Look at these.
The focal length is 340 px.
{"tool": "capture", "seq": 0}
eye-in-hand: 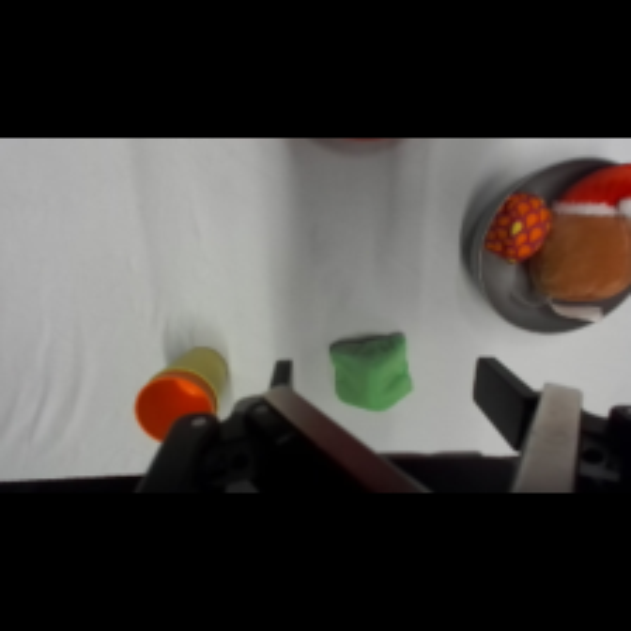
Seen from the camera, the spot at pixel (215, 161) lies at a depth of 36.5cm.
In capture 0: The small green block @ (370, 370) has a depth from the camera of 40.0cm.
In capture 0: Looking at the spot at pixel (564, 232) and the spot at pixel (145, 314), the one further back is the spot at pixel (145, 314).
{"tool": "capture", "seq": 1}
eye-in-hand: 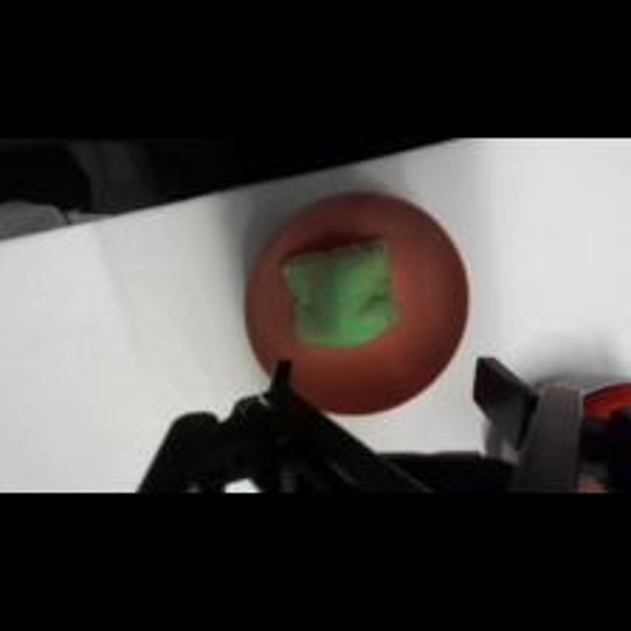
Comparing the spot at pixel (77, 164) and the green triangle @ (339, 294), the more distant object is the spot at pixel (77, 164).
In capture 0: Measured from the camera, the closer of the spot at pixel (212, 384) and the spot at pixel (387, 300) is the spot at pixel (212, 384).
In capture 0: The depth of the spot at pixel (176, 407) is 39.6cm.
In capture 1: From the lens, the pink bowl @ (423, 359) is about 29.3cm away.
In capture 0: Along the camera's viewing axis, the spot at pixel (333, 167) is 36.9cm out.
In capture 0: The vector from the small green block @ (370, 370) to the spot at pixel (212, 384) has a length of 17.8cm.
